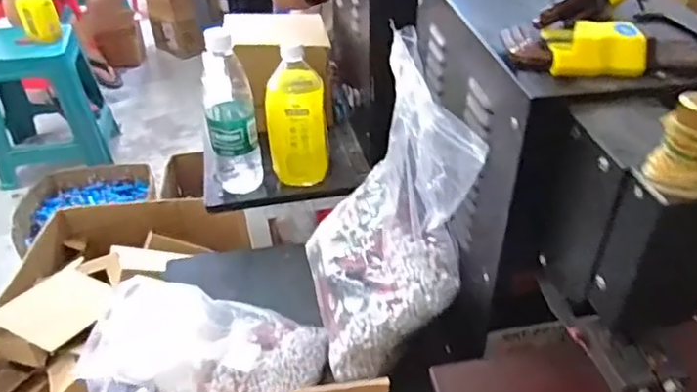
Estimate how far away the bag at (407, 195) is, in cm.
64.9
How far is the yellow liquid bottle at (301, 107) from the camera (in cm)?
84.4
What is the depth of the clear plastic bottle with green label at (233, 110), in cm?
82.1
